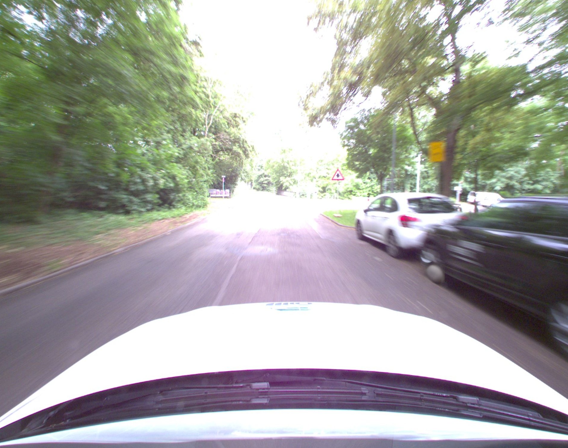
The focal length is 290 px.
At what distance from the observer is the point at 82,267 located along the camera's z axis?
6106 millimetres

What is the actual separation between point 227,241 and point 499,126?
19.0 metres

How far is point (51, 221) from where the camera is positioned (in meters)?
8.72

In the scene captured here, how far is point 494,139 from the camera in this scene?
18.3 meters

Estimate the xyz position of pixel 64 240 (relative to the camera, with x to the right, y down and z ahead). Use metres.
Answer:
(-5.57, 0.39, 7.44)

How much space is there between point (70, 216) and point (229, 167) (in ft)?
109

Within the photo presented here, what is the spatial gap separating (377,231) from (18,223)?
31.7 feet

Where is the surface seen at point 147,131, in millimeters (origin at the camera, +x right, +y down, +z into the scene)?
(-5514, -3667, 11360)

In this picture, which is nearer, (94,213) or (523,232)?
(523,232)

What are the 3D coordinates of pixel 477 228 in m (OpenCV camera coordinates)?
(2.62, 0.05, 3.94)

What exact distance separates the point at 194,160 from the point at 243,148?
11.1 m

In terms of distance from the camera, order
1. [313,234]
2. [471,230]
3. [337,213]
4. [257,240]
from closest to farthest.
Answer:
[471,230] < [257,240] < [313,234] < [337,213]

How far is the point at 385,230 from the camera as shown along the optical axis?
7.20m

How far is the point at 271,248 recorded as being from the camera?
25.5ft

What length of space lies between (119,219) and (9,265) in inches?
233

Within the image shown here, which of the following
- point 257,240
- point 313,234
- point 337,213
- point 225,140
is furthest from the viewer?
point 225,140

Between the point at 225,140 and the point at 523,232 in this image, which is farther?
the point at 225,140

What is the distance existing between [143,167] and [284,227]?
25.7 feet

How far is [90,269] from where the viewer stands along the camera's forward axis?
6069 mm

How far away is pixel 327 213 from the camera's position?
18550 mm

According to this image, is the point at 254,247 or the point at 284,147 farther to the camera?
the point at 284,147

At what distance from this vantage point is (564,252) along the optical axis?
2669mm

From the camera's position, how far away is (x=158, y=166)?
1442 cm
